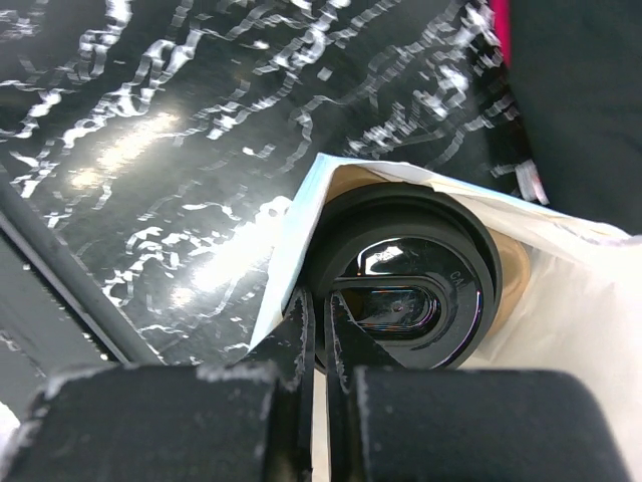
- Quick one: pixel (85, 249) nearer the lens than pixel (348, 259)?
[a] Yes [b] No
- [b]
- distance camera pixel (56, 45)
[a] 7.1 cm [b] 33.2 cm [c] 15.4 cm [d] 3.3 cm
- [b]
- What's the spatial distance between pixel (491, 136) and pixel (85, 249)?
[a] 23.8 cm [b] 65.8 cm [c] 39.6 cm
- [c]
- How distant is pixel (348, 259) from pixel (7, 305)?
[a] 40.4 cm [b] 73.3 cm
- [a]
